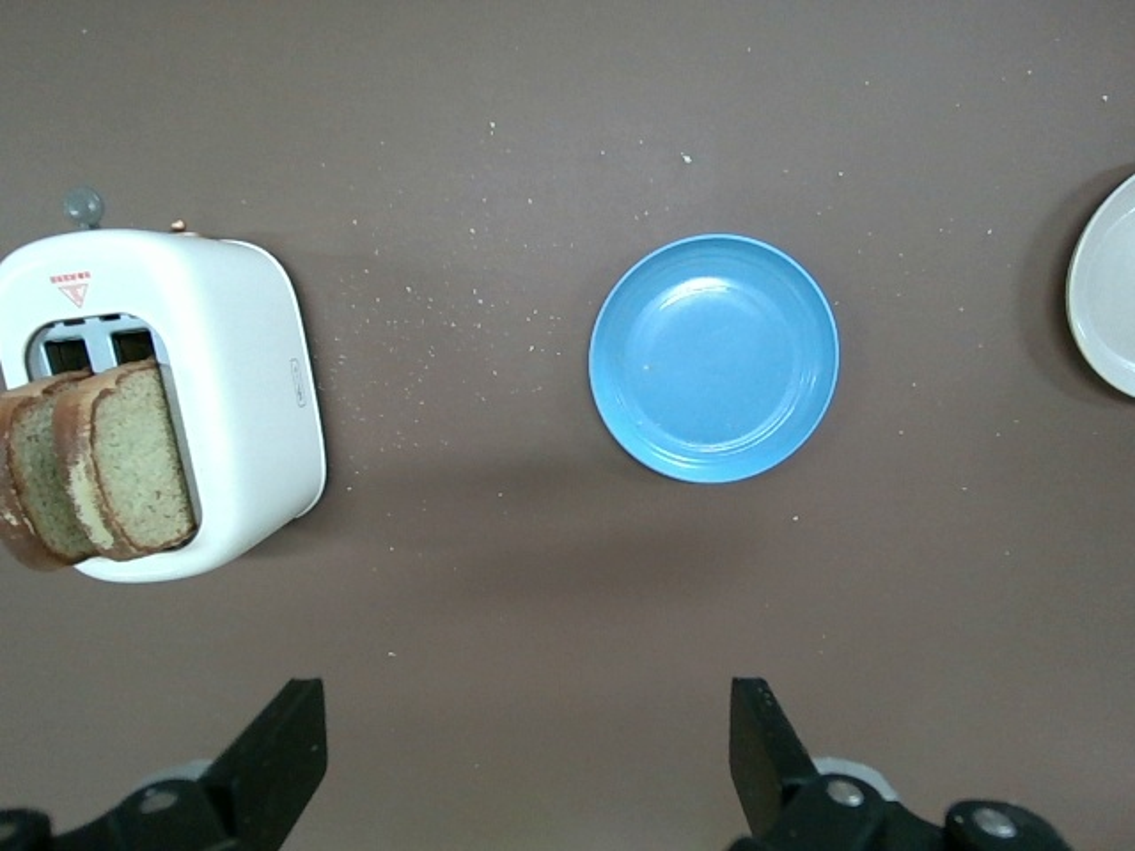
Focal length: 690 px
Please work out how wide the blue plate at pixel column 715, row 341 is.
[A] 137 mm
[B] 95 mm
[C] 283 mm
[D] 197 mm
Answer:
D
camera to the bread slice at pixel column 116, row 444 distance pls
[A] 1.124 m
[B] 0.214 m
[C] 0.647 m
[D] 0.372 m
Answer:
D
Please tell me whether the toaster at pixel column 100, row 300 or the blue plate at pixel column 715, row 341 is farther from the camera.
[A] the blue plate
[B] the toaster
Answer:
A
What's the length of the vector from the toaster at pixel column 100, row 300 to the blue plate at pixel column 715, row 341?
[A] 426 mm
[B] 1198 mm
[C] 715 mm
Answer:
A
